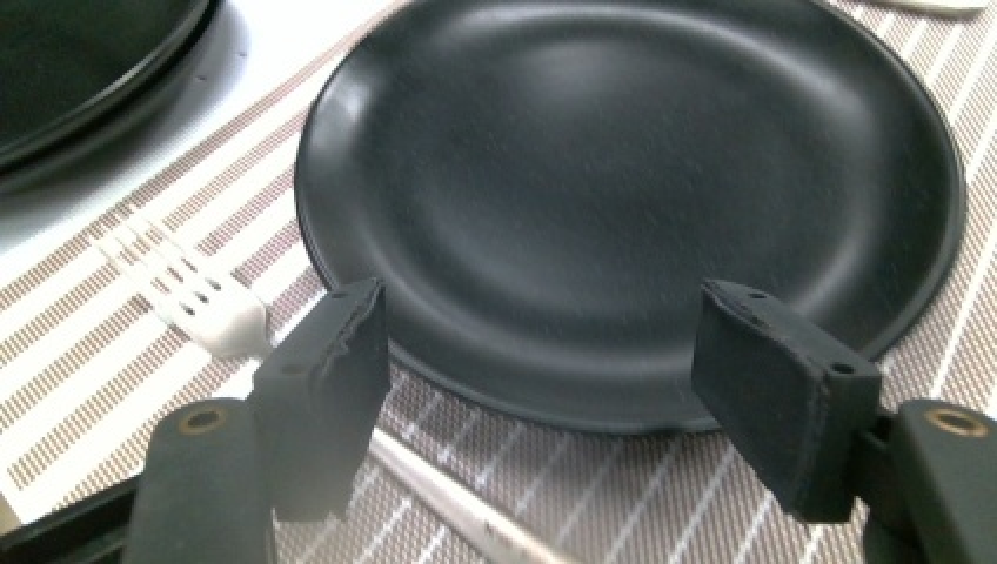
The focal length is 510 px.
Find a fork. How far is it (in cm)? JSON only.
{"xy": [203, 301], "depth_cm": 17.9}
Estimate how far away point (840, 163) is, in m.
0.17
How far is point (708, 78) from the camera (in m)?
0.20
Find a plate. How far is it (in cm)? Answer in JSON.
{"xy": [572, 156], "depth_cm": 18.9}
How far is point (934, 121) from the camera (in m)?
0.16
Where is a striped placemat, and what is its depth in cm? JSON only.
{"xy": [645, 499], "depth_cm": 13.5}
